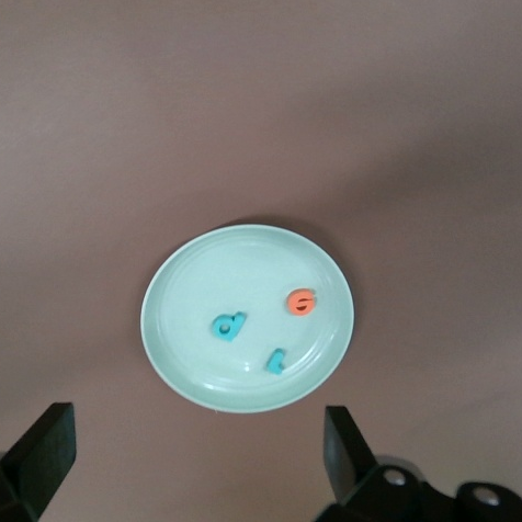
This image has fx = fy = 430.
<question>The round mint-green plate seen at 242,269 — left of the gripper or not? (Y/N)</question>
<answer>N</answer>
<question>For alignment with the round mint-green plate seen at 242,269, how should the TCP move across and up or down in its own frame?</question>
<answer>23 mm to the right, 24 mm up</answer>
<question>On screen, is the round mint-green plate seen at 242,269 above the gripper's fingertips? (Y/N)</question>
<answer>Y</answer>
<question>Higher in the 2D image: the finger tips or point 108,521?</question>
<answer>The finger tips</answer>
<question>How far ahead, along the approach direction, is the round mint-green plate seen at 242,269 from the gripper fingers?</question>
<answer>Around 237 mm</answer>
